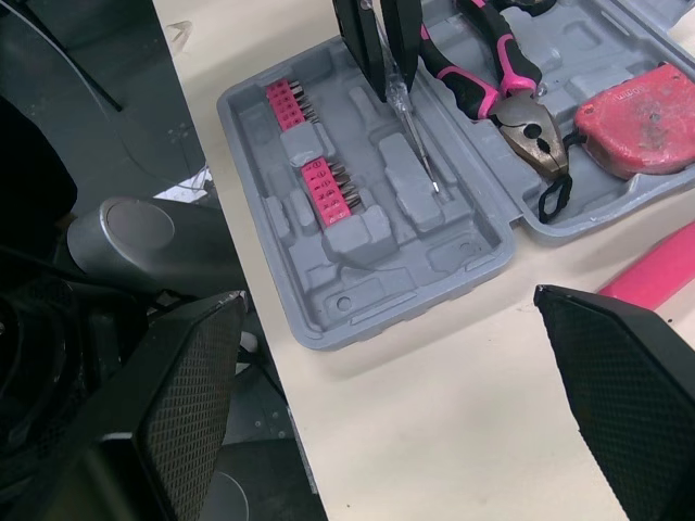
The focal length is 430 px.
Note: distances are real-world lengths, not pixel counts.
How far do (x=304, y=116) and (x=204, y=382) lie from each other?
0.232 m

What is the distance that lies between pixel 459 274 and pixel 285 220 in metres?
0.103

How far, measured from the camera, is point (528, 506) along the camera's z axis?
0.177m

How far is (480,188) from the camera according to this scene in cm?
22.5

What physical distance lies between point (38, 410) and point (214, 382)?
248mm

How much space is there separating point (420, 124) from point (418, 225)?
6.7 centimetres

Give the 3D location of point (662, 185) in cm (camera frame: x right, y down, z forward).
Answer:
(14.9, -3.7, 20.1)

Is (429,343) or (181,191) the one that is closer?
(429,343)

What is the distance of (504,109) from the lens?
24.0cm

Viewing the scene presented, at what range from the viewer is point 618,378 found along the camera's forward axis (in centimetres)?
7.1

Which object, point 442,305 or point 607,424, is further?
point 442,305

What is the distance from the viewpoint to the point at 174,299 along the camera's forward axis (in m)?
0.400

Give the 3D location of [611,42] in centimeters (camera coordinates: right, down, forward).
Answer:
(15.3, -12.9, 24.7)

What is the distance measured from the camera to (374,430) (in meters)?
0.203

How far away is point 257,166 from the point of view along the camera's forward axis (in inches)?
10.76

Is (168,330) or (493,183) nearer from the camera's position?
(168,330)

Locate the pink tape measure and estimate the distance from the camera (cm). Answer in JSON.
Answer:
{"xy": [635, 114], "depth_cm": 21.7}

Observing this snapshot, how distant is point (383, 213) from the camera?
9.16 inches
